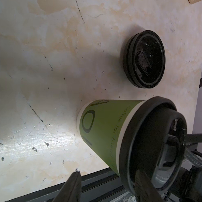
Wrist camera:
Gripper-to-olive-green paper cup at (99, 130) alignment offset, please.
Left by 7 millimetres, up by 1 millimetre.
